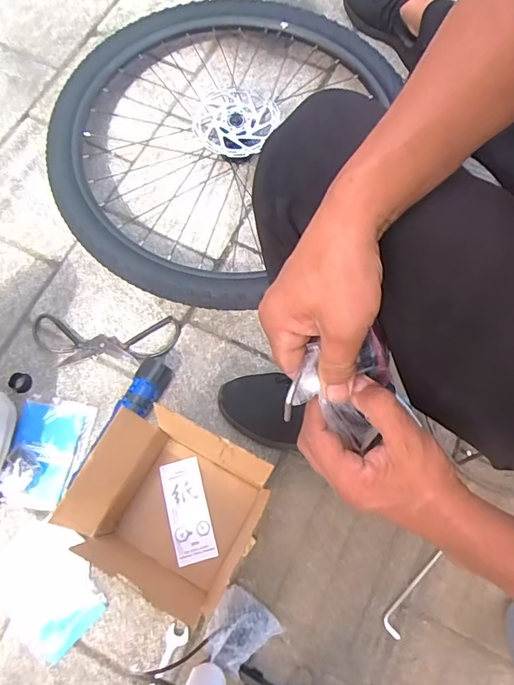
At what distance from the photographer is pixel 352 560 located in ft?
2.40

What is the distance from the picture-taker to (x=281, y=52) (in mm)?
1003

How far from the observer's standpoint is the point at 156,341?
823 mm

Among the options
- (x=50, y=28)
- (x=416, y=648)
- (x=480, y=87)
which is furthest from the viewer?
(x=50, y=28)

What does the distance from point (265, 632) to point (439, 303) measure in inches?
20.50

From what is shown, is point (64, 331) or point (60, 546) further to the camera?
point (64, 331)

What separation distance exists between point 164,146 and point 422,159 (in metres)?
0.69

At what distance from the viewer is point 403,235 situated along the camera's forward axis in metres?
0.36

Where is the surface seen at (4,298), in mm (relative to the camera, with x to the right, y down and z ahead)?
(-436, -77, 833)

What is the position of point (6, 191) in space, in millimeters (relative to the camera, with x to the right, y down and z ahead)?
(-464, -279, 892)

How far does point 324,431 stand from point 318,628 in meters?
0.46

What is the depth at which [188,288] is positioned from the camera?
75.7 cm

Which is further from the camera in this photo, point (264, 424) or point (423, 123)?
point (264, 424)

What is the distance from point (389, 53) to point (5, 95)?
780 mm

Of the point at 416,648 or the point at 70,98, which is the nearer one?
the point at 416,648

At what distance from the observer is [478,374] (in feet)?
1.25

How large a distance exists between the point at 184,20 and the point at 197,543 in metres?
0.96

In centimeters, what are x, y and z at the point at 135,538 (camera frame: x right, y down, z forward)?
(-18.2, 29.3, 72.2)

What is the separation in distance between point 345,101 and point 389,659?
724 mm

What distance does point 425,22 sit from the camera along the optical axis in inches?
35.82

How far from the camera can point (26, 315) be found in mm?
828

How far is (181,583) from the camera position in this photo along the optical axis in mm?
661

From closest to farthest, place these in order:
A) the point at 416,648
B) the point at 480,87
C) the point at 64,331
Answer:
the point at 480,87, the point at 416,648, the point at 64,331
